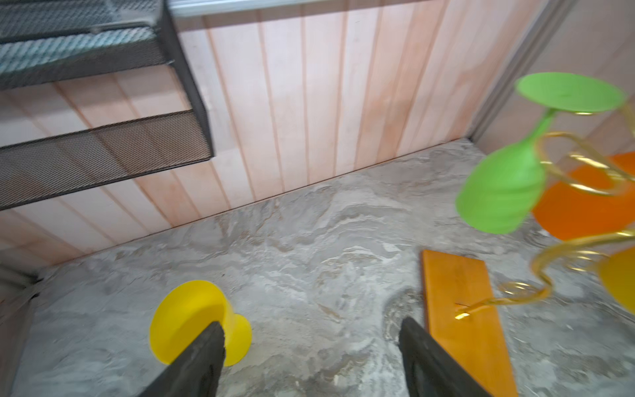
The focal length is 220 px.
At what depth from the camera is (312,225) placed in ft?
1.688

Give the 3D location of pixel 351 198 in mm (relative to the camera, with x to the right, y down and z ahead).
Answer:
(101, -14, 558)

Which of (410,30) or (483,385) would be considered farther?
(410,30)

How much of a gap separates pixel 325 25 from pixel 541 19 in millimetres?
521

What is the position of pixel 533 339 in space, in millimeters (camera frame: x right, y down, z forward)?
(393, 222, 392)

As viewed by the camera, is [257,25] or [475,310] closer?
[257,25]

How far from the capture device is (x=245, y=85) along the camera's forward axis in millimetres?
382

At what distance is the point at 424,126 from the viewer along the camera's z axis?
624 millimetres

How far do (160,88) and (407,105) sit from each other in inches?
20.41

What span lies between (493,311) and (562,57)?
1.827 ft

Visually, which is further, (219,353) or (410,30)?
(410,30)

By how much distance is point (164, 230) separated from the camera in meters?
0.532

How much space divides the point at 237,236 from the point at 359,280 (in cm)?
27.9

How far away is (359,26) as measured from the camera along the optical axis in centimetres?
38.5

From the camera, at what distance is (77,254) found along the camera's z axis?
48.5 centimetres

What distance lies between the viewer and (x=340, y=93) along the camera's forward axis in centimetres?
46.0

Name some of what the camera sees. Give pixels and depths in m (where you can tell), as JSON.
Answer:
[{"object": "yellow glass", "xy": [192, 320]}, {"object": "table", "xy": [309, 240], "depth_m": 0.493}]

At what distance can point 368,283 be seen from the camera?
0.439 m
